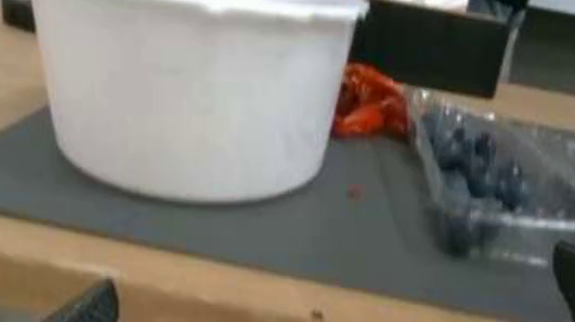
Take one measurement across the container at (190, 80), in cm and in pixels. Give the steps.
Actual span ~ 17.8 cm
Edge pixels: (41, 52), (333, 108)
Apparent span = sqrt((333 - 41)**2 + (108 - 52)**2) = 297 px
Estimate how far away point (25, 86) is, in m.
0.460
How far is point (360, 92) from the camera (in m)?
0.510
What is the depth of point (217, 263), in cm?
26.4
